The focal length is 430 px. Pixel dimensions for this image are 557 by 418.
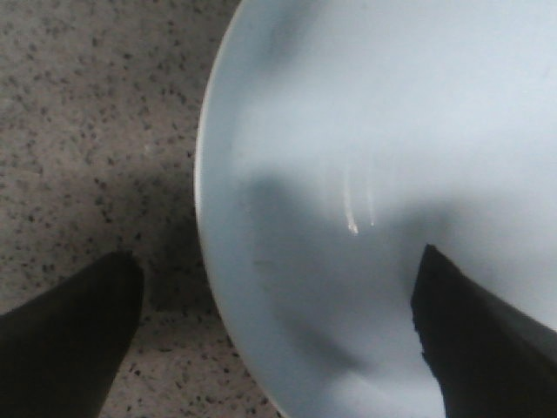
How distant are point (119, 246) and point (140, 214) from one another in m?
0.012

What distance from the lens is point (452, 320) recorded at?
3.61 inches

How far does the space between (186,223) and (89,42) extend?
0.200ft

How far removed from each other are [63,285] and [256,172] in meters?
0.057

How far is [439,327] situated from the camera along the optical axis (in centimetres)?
9.7

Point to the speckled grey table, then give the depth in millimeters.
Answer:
(88, 131), 129 millimeters

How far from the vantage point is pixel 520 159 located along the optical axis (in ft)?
0.418

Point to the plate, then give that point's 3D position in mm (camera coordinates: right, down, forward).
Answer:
[392,131], at (34, -17, 127)

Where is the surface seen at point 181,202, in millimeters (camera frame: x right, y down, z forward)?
(-30, 4, 130)

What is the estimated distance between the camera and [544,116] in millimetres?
126

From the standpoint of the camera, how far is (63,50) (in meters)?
0.128

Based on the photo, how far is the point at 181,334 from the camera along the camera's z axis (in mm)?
133

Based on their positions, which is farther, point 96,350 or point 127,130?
point 127,130

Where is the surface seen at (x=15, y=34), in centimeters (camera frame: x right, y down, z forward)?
(-7.9, -4.6, 12.8)

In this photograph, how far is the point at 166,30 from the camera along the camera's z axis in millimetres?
127

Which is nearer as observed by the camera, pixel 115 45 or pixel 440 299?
pixel 440 299

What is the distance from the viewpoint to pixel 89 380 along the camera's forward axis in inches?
3.37

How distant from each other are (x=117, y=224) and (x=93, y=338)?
0.164 ft
